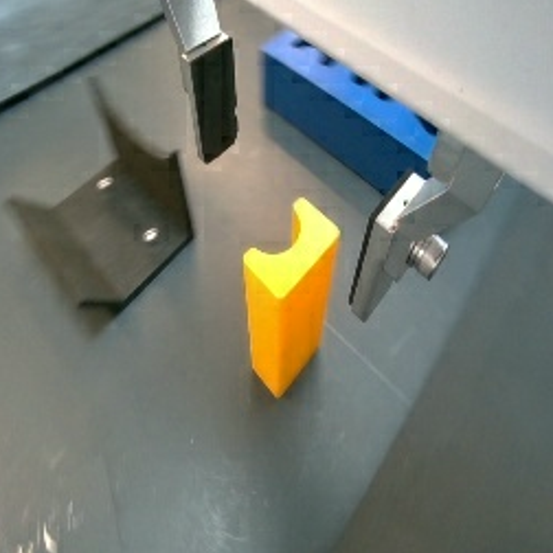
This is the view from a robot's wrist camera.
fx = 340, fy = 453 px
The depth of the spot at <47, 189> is 34.2 cm.
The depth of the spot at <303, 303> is 19.2 cm.
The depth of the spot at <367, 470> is 22.9 cm.
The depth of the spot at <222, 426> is 24.0 cm.
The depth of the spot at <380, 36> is 7.2 cm.
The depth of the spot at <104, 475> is 22.4 cm.
